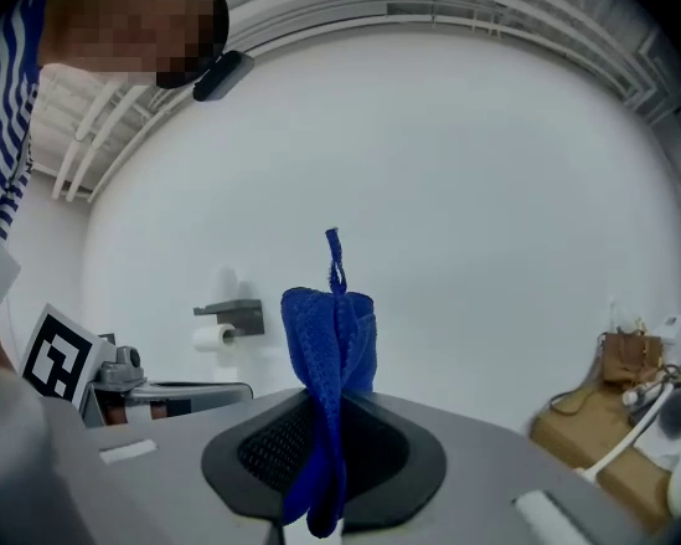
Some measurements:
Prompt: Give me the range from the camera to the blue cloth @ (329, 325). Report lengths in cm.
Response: approx. 10 cm

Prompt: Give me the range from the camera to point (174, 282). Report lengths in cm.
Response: approx. 57 cm

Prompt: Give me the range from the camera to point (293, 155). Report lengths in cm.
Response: approx. 57 cm

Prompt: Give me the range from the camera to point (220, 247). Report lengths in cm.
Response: approx. 55 cm

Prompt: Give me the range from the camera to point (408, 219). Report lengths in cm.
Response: approx. 48 cm

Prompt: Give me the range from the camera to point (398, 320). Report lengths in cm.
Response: approx. 45 cm

